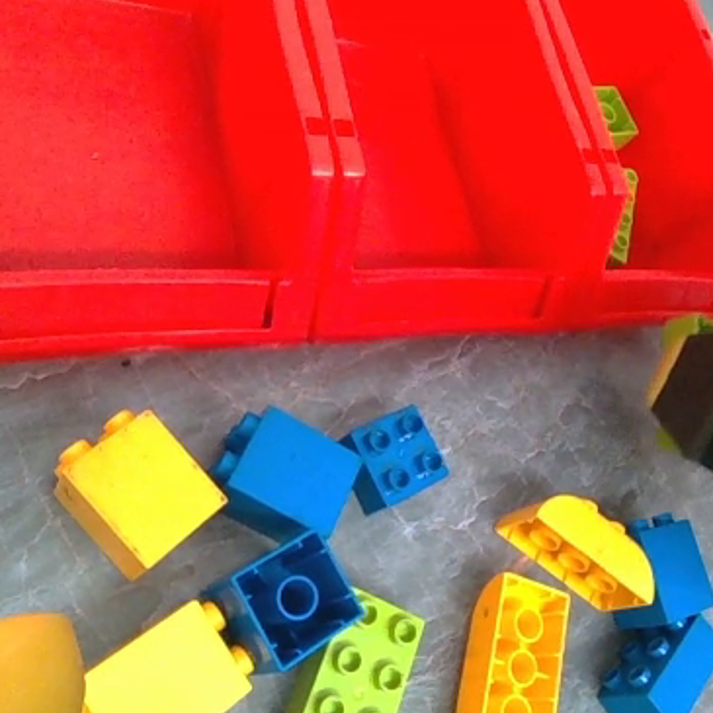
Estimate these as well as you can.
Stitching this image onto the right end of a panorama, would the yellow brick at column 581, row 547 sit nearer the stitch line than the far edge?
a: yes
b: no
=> b: no
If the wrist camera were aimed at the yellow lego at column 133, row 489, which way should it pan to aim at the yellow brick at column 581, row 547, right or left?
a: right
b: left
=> a: right
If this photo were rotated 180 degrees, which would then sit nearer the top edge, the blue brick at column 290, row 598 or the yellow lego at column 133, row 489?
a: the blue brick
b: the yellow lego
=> a: the blue brick
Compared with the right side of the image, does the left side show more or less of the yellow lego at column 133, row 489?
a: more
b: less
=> a: more
